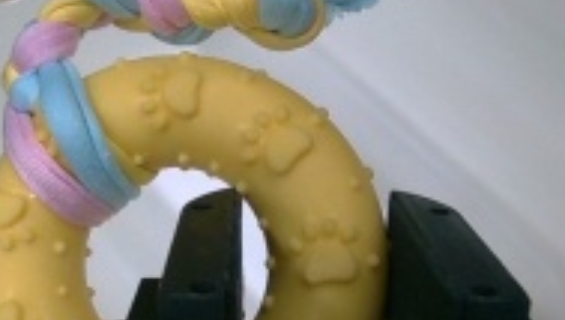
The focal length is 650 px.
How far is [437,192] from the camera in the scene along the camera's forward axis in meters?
0.31

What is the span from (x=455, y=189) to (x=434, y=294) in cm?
23.5

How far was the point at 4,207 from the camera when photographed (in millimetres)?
96

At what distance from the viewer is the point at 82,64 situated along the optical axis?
0.31 m

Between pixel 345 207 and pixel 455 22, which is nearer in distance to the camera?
pixel 345 207

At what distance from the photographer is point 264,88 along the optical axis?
99 mm

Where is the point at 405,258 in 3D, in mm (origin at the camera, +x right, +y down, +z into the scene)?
(17, 14, 91)

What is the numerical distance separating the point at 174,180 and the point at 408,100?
0.12 m

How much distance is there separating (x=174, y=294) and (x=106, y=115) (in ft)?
0.11

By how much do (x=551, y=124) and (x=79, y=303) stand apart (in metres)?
0.21

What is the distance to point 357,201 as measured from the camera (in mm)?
95

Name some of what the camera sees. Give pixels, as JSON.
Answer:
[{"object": "yellow rubber ring toy", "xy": [82, 237]}]

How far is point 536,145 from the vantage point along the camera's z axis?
264 mm

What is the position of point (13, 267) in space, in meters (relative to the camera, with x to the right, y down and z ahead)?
(-0.040, 0.016, 0.095)

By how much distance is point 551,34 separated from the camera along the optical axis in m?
0.23

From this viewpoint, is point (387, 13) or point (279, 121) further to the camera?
point (387, 13)

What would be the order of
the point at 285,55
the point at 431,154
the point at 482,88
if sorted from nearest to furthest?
the point at 482,88, the point at 431,154, the point at 285,55

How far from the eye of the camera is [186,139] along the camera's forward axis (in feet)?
0.32
